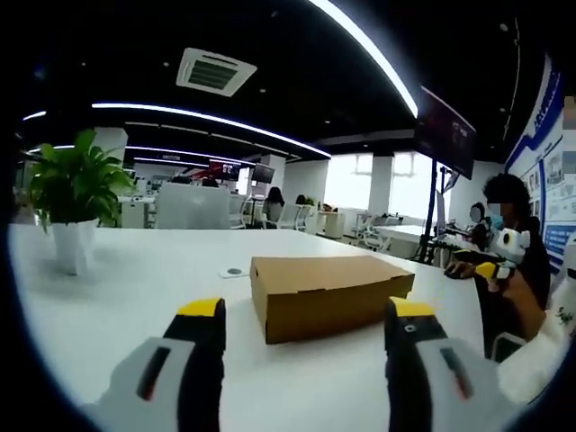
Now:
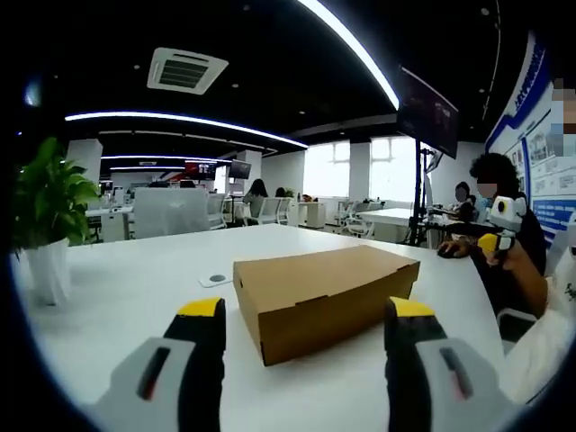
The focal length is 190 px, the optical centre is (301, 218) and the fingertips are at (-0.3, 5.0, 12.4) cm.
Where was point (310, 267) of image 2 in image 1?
[318, 267]
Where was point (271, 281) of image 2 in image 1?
[282, 273]
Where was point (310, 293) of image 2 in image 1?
[312, 286]
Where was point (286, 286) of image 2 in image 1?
[294, 278]
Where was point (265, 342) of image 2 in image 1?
[270, 321]
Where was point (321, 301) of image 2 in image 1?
[320, 293]
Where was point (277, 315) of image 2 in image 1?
[282, 298]
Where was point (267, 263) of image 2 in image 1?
[281, 260]
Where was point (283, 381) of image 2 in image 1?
[280, 358]
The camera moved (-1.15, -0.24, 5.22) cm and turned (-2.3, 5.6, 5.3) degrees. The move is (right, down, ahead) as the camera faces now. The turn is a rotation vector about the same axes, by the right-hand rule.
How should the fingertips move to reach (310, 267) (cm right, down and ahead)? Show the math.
In image 1: (318, 267)
Lens distortion: small
Corrected for the turn = (318, 267) rotated by (2.3, -5.6, -5.3) degrees = (303, 258)
Disparity in y = 258 - 267 = -9 px, too small to triangulate
Estimated depth ≈ 28.8 cm
Right of the camera ≈ 1.3 cm
Down from the camera ≈ 7.7 cm
From the fingertips = (right, down, depth) - fingertips = (1.3, 7.7, 28.8) - (-0.3, 5.0, 12.4) = (1.6, 2.7, 16.4) cm
Would the fingertips close on that exact spot? no
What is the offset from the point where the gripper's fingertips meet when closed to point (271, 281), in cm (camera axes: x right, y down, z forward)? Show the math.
In image 1: (282, 273)
Lens distortion: small
Corrected for the turn = (282, 273) rotated by (2.3, -5.6, -5.3) degrees = (268, 268)
Disparity in y = 268 - 281 = -13 px
Pixels from centre = 268 - 218 = 50 px
Depth = (focal length * move down - pixels from centre * move ahead) / disparity = (190 * (-0.24) - 50 * 5.22) / (-13) = (-45.6 - 261) / (-13) = -306.6 / (-13) = 23.6 cm
Right of the camera ≈ -4.0 cm
Down from the camera ≈ 8.2 cm
From the fingertips = (right, down, depth) - fingertips = (-4.0, 8.2, 23.6) - (-0.3, 5.0, 12.4) = (-3.7, 3.2, 11.2) cm
Would the fingertips close on that exact spot? no
